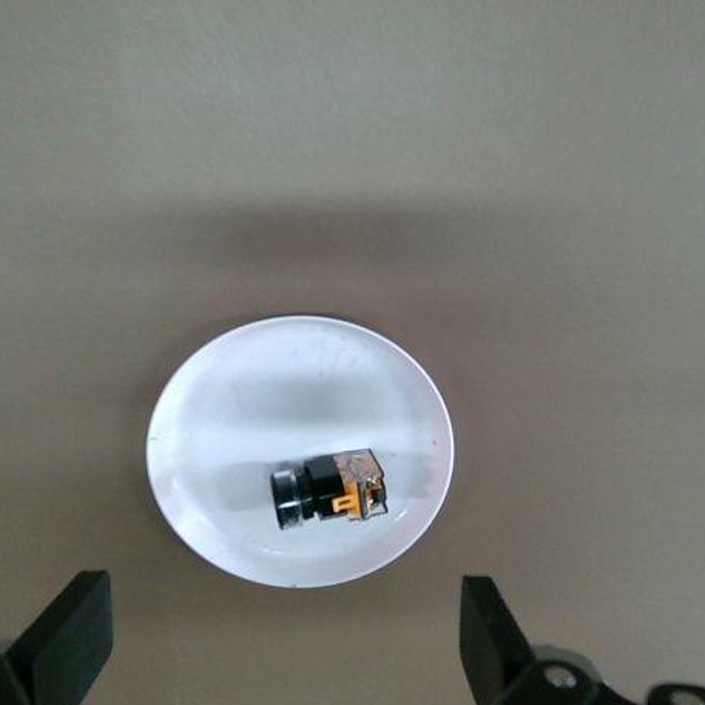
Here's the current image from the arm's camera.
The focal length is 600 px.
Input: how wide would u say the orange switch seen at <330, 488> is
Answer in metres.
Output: Somewhere near 0.039 metres.
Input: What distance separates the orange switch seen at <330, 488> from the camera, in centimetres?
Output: Roughly 35.2 centimetres.
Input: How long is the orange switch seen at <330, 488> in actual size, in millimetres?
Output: close to 66 millimetres
